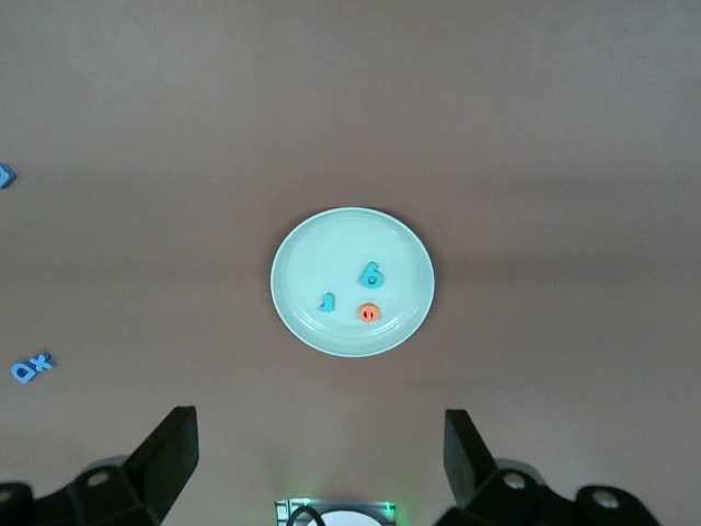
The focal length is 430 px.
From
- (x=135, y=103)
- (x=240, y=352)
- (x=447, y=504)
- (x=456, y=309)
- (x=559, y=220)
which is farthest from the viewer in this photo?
(x=447, y=504)

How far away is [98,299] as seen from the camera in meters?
0.559

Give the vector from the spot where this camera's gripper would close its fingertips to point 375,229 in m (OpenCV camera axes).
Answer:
(0.037, -0.101, 0.341)

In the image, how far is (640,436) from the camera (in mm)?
607

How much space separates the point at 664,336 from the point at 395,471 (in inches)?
16.57

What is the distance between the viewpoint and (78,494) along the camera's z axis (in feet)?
0.329

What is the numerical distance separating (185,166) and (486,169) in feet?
1.136

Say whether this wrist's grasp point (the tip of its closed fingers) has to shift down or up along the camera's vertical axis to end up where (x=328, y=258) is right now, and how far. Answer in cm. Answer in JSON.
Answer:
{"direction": "up", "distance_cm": 6.8}

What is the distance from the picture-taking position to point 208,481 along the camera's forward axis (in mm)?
675

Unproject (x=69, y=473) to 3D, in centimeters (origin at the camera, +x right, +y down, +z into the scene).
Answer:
(-45.9, 33.9, 68.0)

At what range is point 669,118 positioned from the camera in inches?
17.83

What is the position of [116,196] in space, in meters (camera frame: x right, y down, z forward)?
(-0.285, -0.082, 0.506)

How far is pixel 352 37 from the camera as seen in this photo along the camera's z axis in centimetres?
43.5

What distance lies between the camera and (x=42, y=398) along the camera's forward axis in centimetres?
62.4

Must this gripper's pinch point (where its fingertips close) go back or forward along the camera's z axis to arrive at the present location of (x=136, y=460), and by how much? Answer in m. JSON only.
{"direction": "back", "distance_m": 0.049}

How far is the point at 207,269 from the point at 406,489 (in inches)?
18.05

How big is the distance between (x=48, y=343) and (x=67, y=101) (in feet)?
1.095

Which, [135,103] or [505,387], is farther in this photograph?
[505,387]

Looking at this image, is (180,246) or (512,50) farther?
(180,246)

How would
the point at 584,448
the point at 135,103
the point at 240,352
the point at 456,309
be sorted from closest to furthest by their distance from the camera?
the point at 135,103, the point at 456,309, the point at 240,352, the point at 584,448

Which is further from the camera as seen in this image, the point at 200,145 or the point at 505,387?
the point at 505,387

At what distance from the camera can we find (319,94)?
0.457m

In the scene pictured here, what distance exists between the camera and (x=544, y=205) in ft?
1.614

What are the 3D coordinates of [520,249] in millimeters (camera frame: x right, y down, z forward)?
(203, -19, 512)

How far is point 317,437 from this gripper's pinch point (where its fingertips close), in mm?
512

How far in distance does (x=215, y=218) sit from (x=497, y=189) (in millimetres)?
336

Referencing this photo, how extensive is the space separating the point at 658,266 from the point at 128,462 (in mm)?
592
